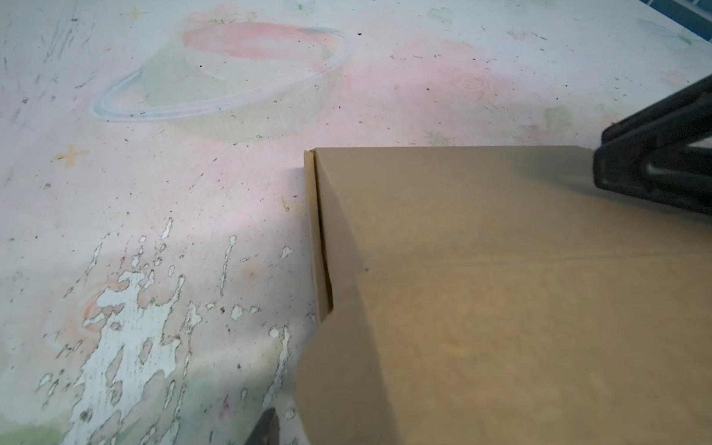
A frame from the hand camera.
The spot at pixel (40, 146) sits 21.3 cm from the camera.
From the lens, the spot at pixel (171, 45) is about 31.4 cm away.
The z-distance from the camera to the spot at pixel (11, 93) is 24.0 cm.
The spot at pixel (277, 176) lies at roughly 23.3 cm from the camera.
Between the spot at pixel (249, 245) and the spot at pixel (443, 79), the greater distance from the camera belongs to the spot at pixel (443, 79).
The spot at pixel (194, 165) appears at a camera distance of 22.6 cm.
